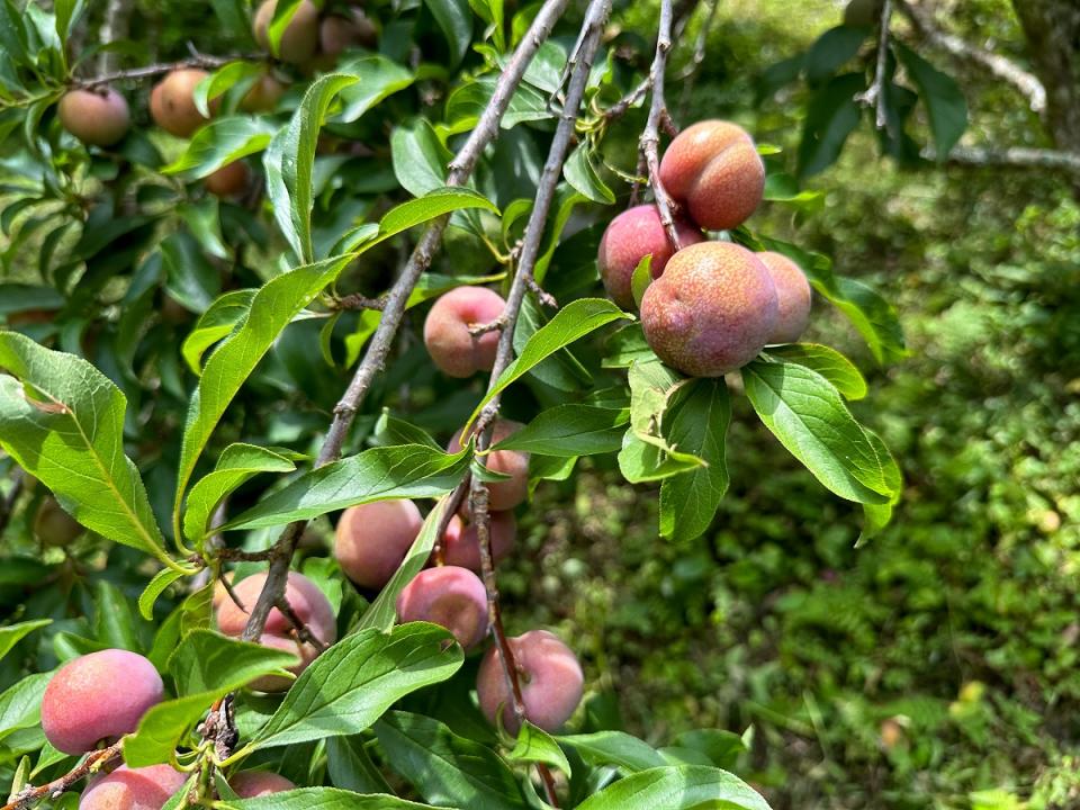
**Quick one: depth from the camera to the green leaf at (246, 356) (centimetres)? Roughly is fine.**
Roughly 36 centimetres.

